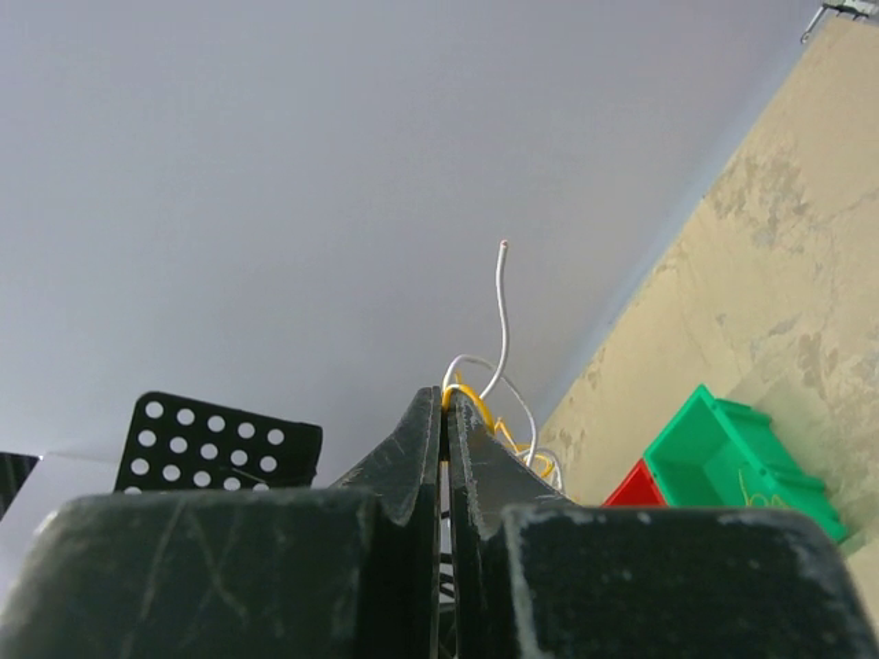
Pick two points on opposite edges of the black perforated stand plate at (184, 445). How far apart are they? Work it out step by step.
True span ~ 26.6 cm
Edge pixels: (126, 439), (311, 478)
Apparent span = sqrt((311 - 126)**2 + (478 - 439)**2) = 189 px
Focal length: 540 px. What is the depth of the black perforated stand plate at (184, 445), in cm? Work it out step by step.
Distance from the camera = focal length * true span / apparent span = 540 * 26.6 / 189 = 76.0 cm
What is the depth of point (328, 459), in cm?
115.0
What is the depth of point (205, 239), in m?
0.82
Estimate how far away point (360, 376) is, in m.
1.01
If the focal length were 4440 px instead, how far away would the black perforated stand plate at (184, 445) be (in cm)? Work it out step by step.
Distance from the camera = focal length * true span / apparent span = 4440 * 26.6 / 189 = 624.9 cm
